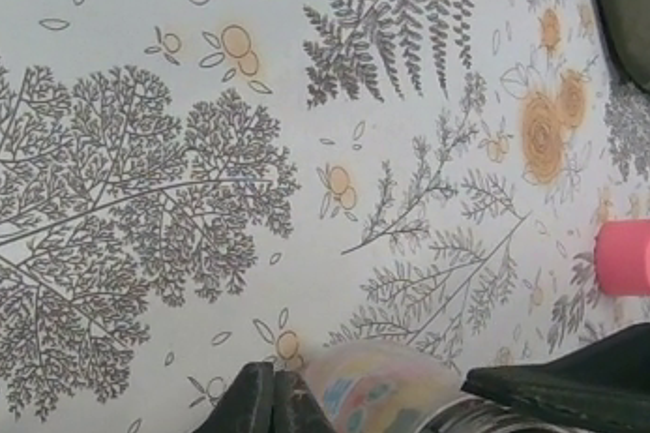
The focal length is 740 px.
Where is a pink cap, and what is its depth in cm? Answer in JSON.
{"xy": [641, 257], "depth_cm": 38.4}
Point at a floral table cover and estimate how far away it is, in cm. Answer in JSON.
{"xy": [66, 137], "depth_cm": 18.5}
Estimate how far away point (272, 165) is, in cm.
23.4
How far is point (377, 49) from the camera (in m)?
0.270
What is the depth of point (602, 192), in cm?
40.8
